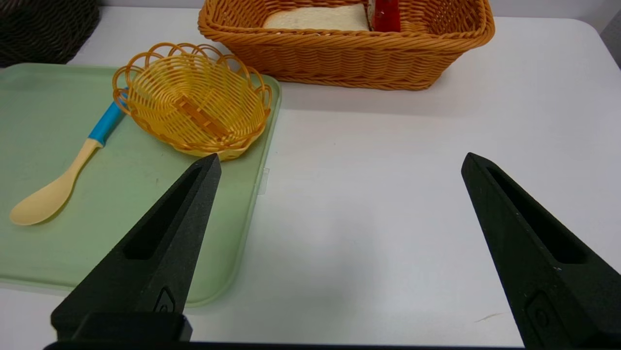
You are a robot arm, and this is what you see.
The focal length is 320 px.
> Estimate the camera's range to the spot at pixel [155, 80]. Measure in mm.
353 millimetres
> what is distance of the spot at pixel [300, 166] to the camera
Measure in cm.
32.0 centimetres
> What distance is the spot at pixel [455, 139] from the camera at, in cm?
33.2 centimetres
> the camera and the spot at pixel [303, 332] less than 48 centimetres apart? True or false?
true
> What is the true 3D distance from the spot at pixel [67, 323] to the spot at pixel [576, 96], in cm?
47.9 centimetres
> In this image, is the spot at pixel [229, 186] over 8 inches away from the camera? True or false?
true
